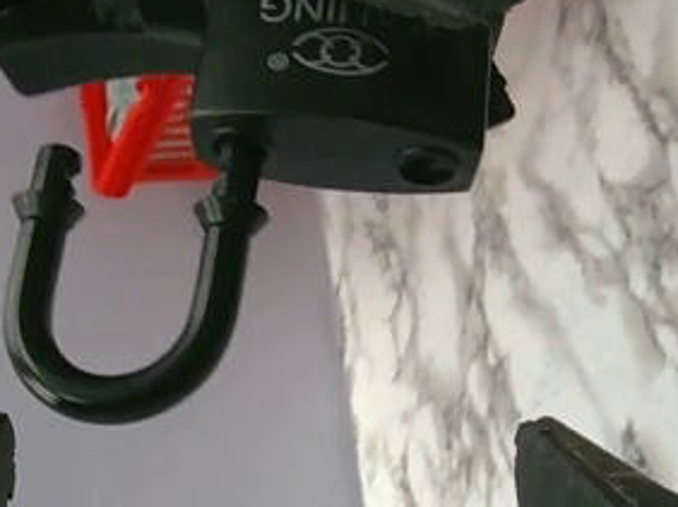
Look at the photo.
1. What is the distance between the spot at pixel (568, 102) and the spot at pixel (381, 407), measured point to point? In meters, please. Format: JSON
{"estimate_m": 0.313}
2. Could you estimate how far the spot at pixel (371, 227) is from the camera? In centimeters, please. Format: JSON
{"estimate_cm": 84.5}
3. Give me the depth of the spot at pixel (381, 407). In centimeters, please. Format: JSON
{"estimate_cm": 80.9}
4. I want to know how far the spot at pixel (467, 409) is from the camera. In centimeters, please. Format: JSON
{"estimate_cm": 70.1}
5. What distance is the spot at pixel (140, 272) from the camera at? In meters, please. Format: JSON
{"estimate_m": 0.821}
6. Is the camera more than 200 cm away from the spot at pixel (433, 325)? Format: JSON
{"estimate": false}
